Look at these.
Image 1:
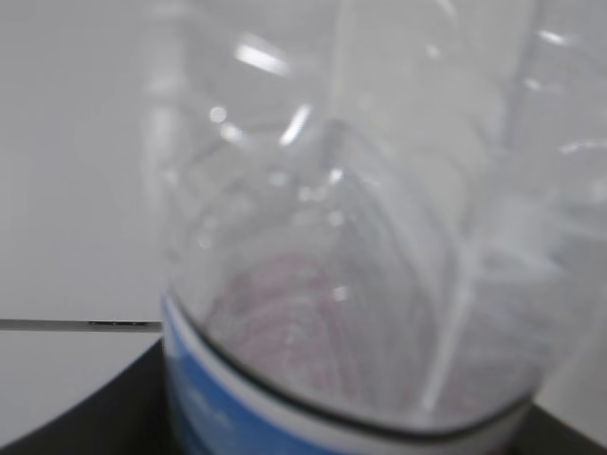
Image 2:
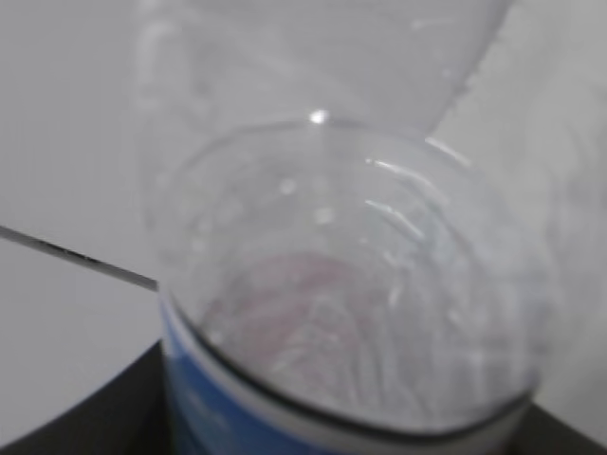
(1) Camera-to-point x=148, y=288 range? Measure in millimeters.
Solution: ~344 millimetres
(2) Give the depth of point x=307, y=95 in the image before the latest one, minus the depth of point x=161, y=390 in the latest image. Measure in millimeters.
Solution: 269 millimetres
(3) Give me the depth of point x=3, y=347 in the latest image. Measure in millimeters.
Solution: ~324 millimetres
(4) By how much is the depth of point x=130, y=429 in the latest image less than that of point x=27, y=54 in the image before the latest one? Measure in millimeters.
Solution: 267 millimetres
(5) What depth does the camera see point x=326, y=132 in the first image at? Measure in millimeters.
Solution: ~363 millimetres
